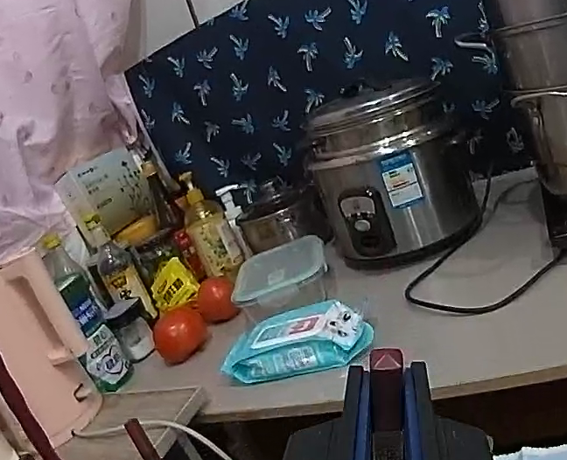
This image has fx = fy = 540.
<question>What is the depth value of pixel [436, 459]? I need it in millimeters. A rough figure will do.</question>
<answer>The depth is 79 mm.</answer>
<question>Give me the depth of pixel [465, 82]. I need it in millimeters. A rough figure will do.</question>
<answer>944 mm from the camera.</answer>
<question>how far pixel [157, 282] from pixel [465, 82]
I need it in millimeters. A rough figure will do.</question>
<answer>They're about 683 mm apart.</answer>
